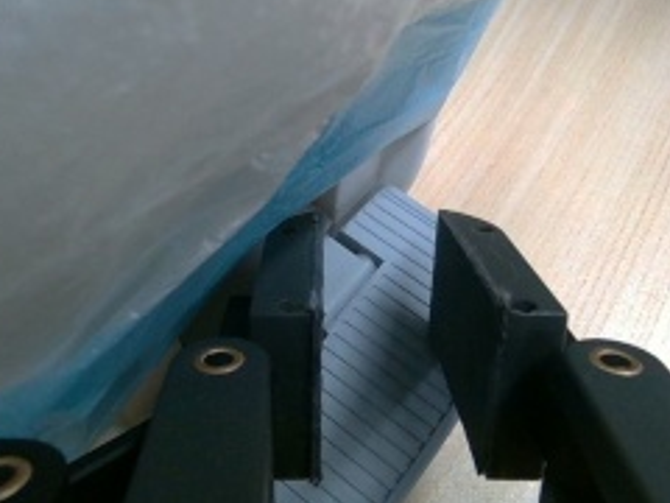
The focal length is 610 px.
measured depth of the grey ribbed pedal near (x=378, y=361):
9.7 cm.
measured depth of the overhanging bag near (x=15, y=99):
3.9 cm.
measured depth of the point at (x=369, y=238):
11.0 cm.
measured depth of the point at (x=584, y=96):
16.7 cm.
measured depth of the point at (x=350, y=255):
10.8 cm.
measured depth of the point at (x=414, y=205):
11.7 cm.
